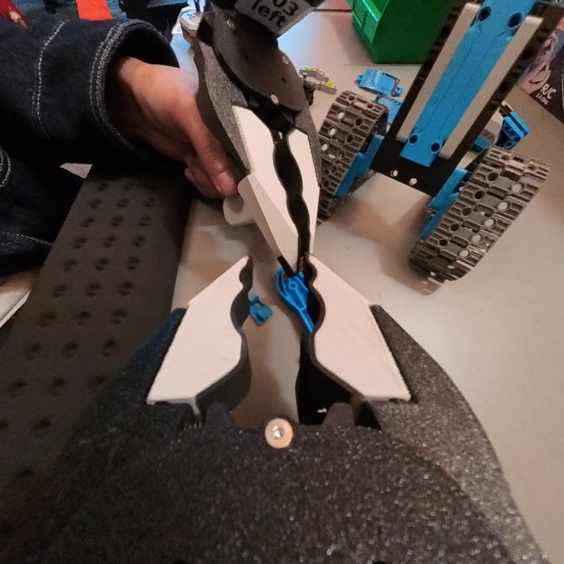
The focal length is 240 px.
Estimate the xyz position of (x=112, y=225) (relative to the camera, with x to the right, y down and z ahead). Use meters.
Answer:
(-0.142, -0.047, 0.198)

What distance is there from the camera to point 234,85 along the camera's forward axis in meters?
0.137

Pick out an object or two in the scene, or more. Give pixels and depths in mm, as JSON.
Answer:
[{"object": "tracked vehicle", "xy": [442, 171], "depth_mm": 175}, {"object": "tracked model", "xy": [442, 189], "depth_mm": 179}]

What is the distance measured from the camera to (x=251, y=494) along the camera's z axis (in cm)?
4.3

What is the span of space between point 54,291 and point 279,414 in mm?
181

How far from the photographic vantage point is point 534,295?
0.203m

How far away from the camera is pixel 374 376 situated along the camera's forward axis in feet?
0.221

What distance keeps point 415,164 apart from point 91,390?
268 mm

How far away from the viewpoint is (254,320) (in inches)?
7.29

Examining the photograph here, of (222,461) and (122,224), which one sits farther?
(122,224)

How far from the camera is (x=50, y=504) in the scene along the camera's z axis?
4.5 cm

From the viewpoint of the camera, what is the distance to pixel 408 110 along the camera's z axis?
6.73 inches

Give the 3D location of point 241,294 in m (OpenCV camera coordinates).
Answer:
(-0.017, 0.005, 0.101)

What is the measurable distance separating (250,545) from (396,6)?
54.5cm

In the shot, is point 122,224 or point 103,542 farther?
point 122,224

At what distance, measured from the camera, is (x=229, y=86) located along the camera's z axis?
134mm

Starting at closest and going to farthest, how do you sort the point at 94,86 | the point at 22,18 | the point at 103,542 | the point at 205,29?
the point at 103,542 → the point at 205,29 → the point at 94,86 → the point at 22,18

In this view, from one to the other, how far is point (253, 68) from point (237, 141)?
56 mm
